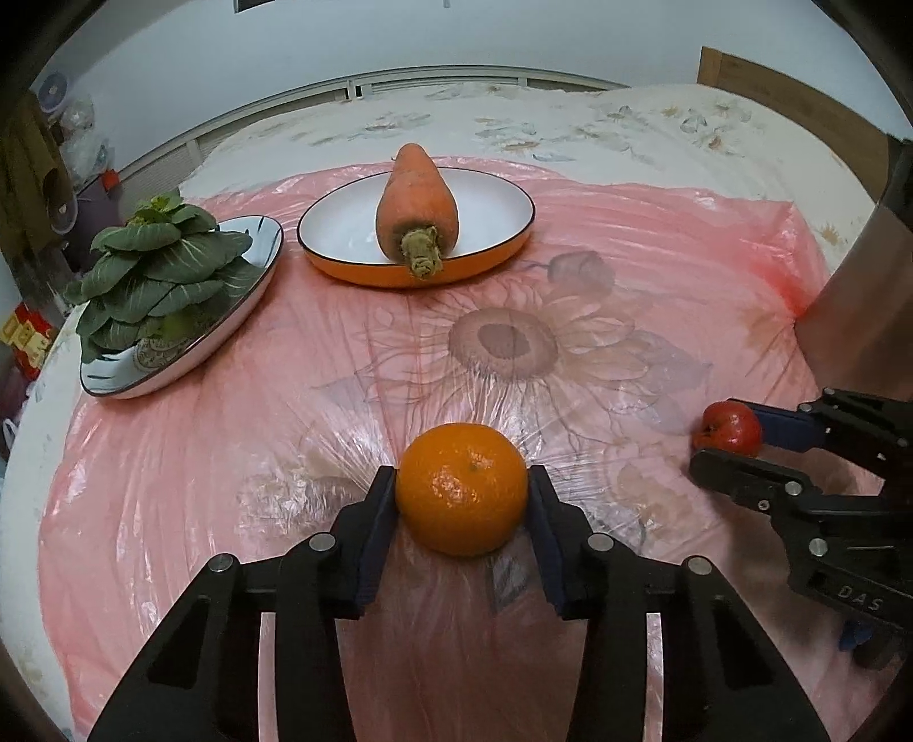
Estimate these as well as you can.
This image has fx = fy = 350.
To drag a selection box from the center of the carrot to the center of the large orange at pixel (461, 478) in top-origin pixel coordinates, would the y displacement be positive or negative?
Answer: Positive
With only the camera's flash lighting them and equally reflective surfaces, which should I tell someone will look dimmer, the large orange at pixel (461, 478) or the carrot?
Answer: The carrot
For an observer way out past the carrot and the large orange at pixel (461, 478), facing the camera, which would be the foreground object, the carrot or the large orange at pixel (461, 478)?
Answer: The carrot
